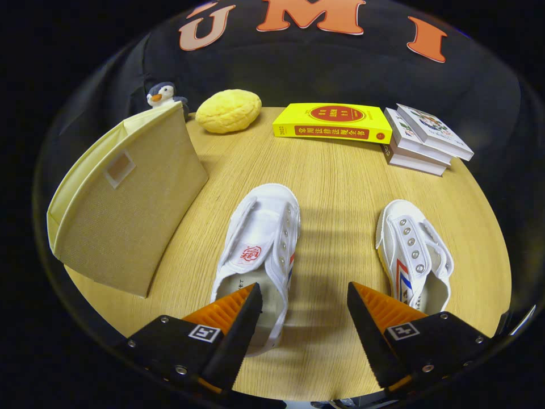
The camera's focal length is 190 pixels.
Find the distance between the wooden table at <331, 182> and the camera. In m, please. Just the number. 0.309
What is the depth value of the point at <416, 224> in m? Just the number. 0.163
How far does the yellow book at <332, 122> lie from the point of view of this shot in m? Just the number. 0.357
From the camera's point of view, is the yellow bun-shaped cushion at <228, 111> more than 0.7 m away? No.
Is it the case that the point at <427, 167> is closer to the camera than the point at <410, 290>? No.
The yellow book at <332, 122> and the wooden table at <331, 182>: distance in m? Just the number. 0.172
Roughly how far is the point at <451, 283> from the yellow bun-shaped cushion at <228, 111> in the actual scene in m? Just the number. 0.577
